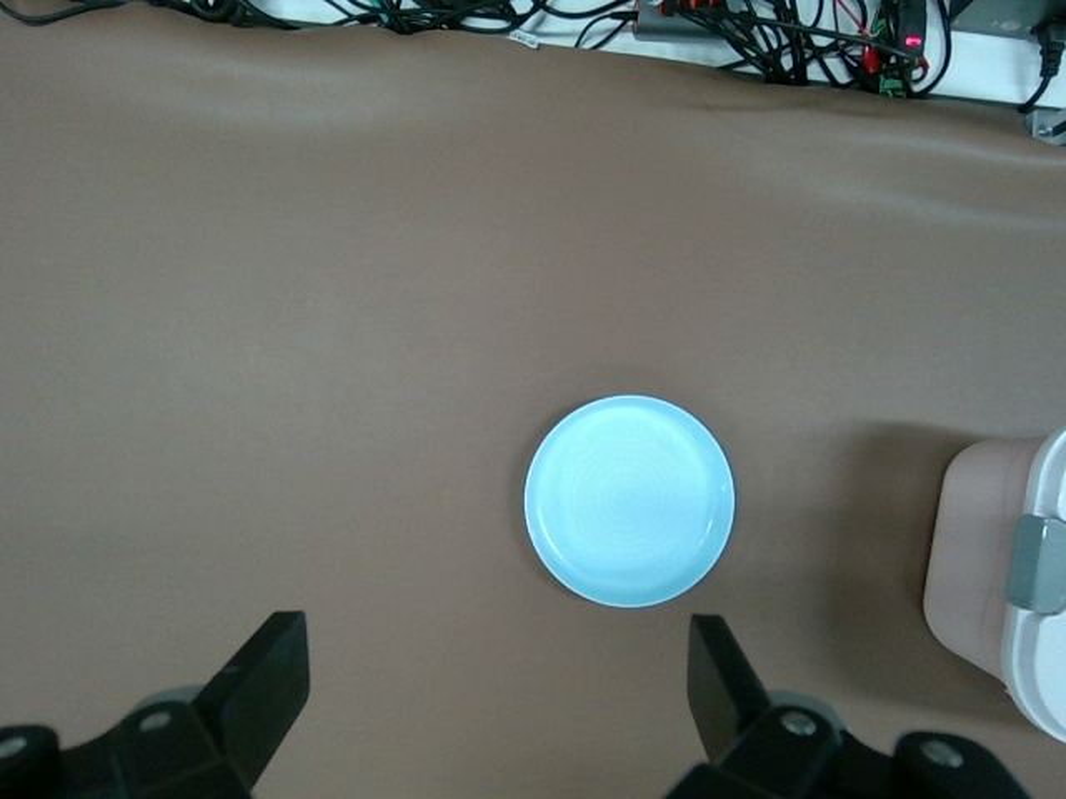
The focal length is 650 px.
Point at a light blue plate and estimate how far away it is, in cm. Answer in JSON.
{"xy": [630, 481], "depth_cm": 58.2}
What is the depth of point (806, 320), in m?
0.602
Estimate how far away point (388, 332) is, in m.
0.583
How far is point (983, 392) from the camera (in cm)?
60.6
